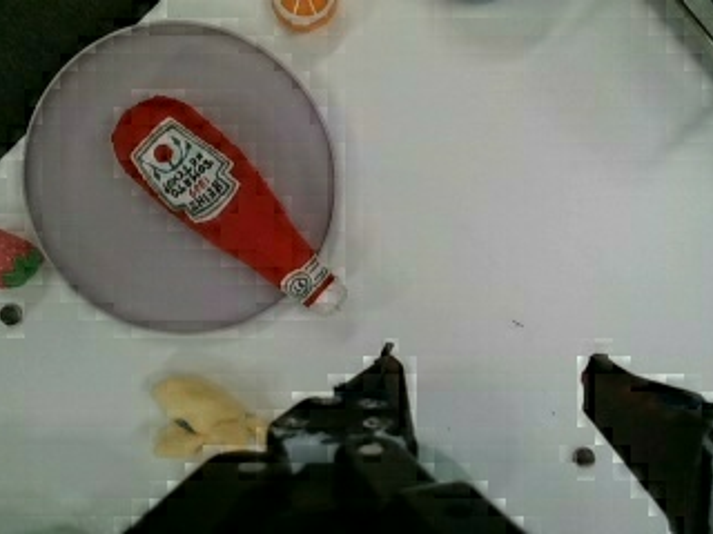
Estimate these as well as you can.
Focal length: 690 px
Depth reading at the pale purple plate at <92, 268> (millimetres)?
543 mm
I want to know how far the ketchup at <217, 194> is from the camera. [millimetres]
521 mm
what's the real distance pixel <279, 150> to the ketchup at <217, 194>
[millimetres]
67 mm
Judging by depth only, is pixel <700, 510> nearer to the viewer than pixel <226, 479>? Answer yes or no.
no
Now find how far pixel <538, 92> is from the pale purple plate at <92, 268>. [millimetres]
388 mm
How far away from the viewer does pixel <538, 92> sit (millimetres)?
570 mm
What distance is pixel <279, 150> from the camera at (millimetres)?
553 mm
